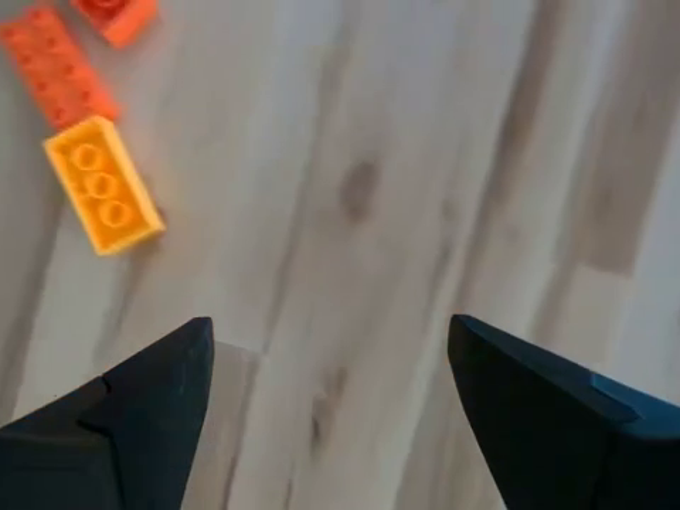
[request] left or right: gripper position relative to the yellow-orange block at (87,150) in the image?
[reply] right
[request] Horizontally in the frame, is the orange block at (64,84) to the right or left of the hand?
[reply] left
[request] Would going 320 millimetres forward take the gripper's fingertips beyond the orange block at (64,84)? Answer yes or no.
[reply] yes
